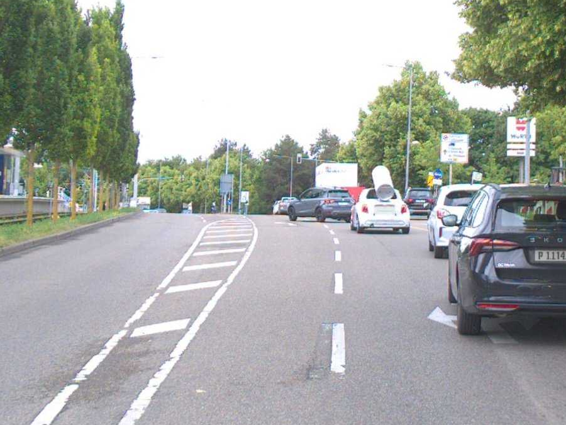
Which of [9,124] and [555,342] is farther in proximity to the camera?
[9,124]

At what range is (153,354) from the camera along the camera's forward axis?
29.5 feet

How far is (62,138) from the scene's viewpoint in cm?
3063

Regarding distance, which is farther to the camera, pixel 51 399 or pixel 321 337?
pixel 321 337

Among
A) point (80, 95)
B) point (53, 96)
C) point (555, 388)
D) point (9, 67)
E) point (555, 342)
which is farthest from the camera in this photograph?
point (80, 95)

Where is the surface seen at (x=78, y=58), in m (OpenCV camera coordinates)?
(-6.18, -4.43, 30.84)

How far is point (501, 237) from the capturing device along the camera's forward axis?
899cm

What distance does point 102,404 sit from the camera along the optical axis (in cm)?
701

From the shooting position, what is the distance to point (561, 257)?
29.1 ft

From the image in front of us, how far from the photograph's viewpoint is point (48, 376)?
26.3ft

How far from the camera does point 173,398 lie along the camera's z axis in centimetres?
725

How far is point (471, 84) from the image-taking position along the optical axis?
25.7 meters

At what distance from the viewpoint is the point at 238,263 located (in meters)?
19.0

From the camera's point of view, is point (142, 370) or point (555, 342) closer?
point (142, 370)

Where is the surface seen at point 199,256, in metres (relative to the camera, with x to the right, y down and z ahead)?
(-1.69, 0.84, 20.59)

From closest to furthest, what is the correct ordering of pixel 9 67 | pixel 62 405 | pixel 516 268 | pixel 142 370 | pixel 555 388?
pixel 62 405
pixel 555 388
pixel 142 370
pixel 516 268
pixel 9 67

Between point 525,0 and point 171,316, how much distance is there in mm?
13306

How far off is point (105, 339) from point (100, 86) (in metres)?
32.7

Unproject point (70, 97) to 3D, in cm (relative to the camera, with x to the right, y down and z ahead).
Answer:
(-644, -334, 3098)

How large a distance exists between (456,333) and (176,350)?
289 cm

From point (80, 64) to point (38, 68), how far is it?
10.9m

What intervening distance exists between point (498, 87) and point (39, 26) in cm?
1173

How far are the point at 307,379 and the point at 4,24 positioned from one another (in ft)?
64.5
